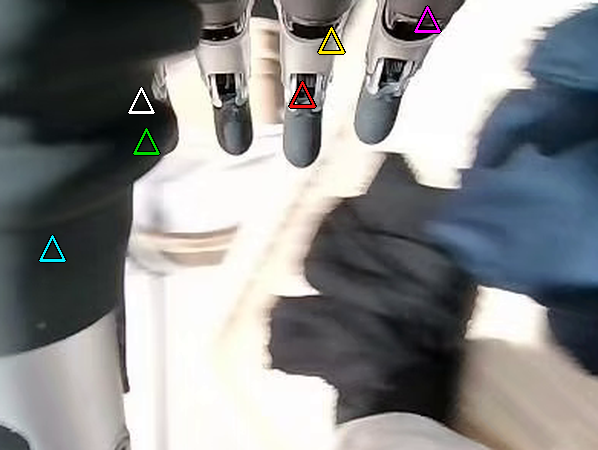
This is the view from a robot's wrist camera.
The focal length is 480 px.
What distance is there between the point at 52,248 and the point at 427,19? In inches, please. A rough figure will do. 4 inches
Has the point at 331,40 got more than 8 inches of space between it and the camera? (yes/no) No
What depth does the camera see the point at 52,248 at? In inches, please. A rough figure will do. 2 inches
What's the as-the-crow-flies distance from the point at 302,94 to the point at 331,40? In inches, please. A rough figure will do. 1 inch
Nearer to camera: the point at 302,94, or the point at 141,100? The point at 141,100
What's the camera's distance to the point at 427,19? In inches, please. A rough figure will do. 5 inches
